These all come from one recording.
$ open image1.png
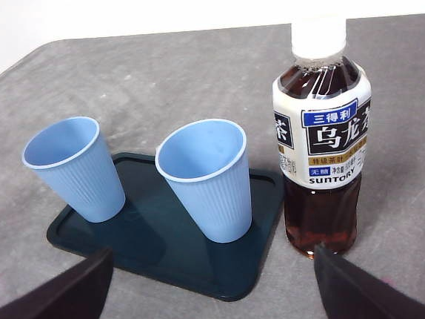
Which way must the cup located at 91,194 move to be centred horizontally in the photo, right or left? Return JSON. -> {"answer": "right"}
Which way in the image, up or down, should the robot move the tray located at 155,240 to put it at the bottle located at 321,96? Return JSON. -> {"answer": "up"}
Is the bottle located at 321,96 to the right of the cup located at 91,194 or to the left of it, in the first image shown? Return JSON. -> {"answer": "right"}
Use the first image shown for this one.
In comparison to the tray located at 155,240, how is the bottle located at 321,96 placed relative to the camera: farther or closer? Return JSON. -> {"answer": "closer"}
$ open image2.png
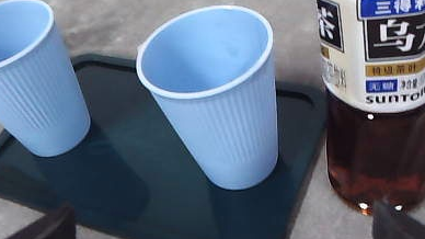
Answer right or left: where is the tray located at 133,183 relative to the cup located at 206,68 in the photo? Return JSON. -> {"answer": "left"}
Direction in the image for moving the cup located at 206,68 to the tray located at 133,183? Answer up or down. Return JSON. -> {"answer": "down"}
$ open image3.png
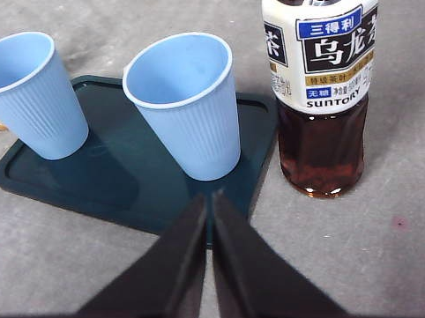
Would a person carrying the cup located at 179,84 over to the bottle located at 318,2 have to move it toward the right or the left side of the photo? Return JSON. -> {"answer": "right"}
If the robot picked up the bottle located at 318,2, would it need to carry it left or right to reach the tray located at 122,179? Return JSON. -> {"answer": "left"}
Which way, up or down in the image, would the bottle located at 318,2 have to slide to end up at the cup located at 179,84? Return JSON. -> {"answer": "down"}
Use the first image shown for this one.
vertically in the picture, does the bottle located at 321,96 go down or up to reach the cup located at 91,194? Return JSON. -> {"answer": "down"}
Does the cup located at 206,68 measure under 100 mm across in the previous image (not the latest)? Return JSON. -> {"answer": true}
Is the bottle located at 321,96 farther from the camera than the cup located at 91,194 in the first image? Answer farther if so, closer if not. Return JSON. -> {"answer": "closer"}
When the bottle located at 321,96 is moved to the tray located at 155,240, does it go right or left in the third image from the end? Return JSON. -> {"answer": "left"}
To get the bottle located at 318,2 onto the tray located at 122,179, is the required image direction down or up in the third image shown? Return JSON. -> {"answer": "down"}
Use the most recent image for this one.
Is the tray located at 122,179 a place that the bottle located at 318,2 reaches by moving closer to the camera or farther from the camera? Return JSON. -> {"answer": "farther"}
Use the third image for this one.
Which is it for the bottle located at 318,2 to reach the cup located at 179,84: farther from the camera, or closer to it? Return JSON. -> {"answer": "farther"}
